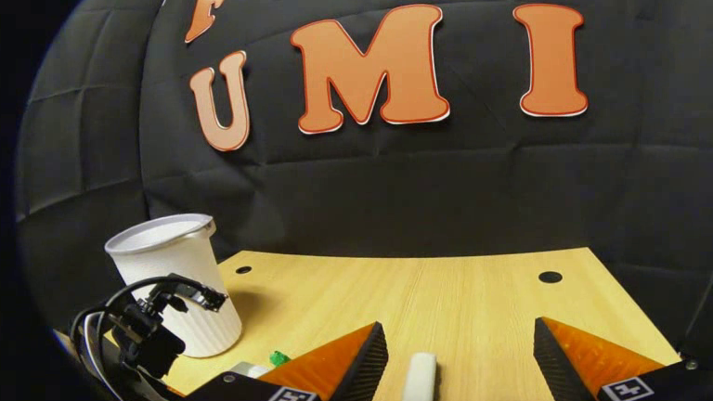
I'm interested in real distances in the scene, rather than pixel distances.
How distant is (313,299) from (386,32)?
2.030 feet

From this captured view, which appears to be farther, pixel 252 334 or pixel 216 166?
pixel 216 166

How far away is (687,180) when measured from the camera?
373 mm

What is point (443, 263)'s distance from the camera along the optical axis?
0.633 metres

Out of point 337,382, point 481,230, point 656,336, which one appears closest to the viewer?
point 337,382

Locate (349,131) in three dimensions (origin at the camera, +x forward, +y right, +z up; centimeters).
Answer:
(60.9, -1.9, 16.1)

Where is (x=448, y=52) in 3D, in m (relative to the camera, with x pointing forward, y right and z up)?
(0.500, 0.162, 0.333)

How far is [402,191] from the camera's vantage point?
0.627m

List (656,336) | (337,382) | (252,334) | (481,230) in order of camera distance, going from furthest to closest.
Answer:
1. (481,230)
2. (252,334)
3. (656,336)
4. (337,382)

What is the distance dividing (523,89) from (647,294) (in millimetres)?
733

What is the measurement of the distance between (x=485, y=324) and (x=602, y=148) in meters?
0.480

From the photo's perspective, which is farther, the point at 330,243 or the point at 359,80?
the point at 330,243

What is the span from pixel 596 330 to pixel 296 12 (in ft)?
3.006

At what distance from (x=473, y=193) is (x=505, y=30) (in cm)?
40.3

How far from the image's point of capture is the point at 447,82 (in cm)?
51.9

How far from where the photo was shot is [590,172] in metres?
0.484

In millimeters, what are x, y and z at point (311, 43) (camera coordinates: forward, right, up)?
(564, -125, 378)

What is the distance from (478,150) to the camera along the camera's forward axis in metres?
0.548

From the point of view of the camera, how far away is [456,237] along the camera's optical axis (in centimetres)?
63.0

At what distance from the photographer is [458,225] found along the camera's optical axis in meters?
0.618

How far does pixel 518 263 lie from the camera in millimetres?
556

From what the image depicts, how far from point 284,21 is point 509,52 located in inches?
20.27

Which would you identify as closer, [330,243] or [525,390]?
[525,390]
